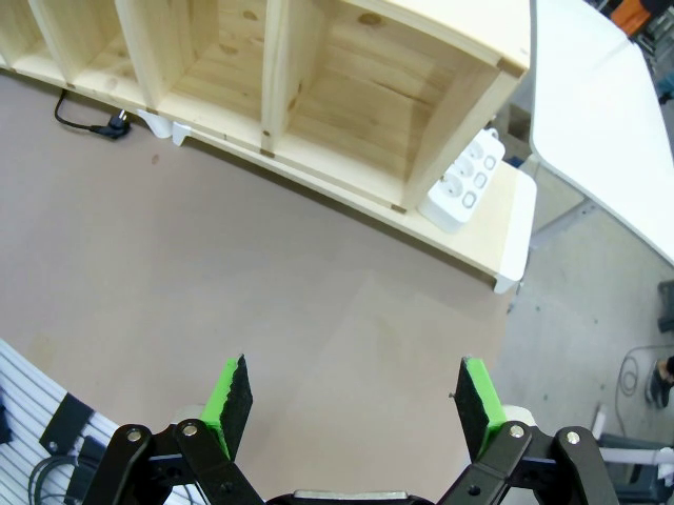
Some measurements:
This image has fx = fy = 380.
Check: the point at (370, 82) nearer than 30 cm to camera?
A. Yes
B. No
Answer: B
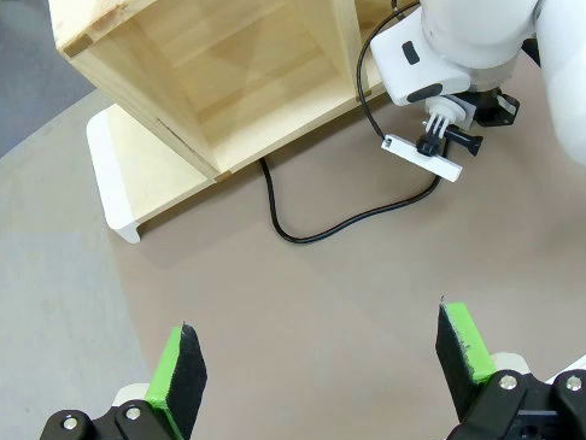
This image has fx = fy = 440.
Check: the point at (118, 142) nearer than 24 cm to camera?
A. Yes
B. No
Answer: B
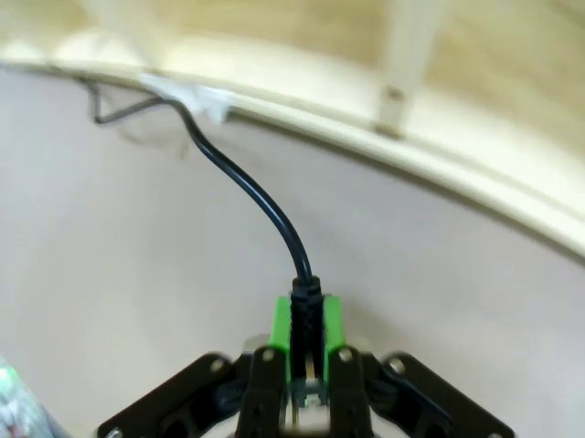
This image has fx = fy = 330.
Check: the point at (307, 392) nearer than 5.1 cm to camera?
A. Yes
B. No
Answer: B
